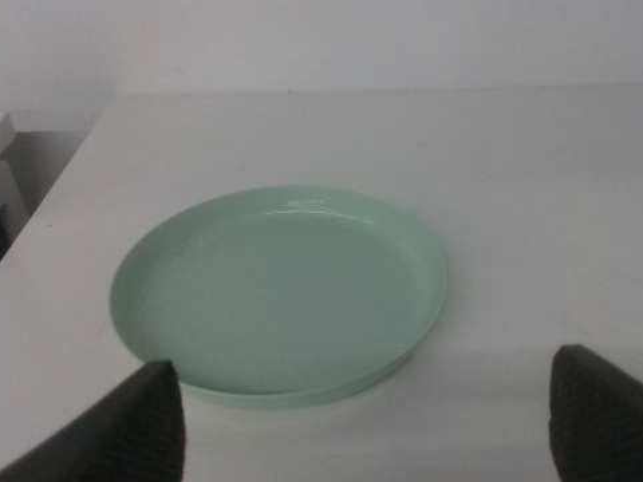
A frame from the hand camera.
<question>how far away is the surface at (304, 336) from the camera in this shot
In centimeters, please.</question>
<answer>About 31.4 centimetres.</answer>
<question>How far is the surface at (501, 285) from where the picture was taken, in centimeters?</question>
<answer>About 34.1 centimetres.</answer>
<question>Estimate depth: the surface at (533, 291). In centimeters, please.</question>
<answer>About 33.5 centimetres.</answer>
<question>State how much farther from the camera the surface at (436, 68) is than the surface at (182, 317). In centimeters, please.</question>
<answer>About 24.9 centimetres.</answer>
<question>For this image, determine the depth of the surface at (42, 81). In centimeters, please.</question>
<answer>About 60.2 centimetres.</answer>
